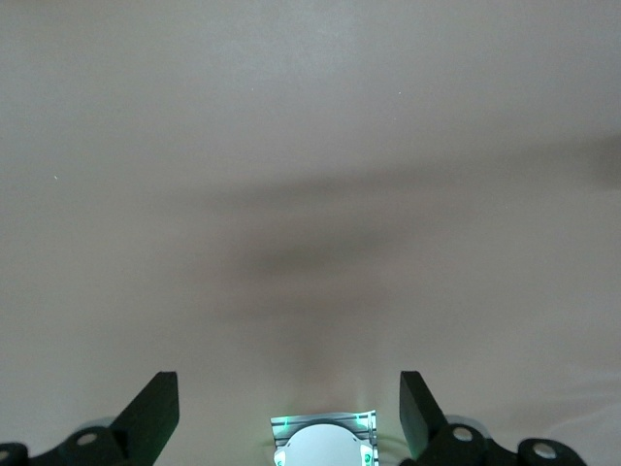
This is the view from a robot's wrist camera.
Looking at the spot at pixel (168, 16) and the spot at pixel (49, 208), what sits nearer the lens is the spot at pixel (168, 16).
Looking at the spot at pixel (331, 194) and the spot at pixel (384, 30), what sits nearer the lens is the spot at pixel (384, 30).
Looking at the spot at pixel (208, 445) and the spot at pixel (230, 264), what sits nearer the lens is the spot at pixel (230, 264).
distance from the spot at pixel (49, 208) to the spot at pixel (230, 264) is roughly 10.8 inches
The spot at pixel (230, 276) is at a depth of 23.2 inches.
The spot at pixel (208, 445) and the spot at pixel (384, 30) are 30.0 inches apart.
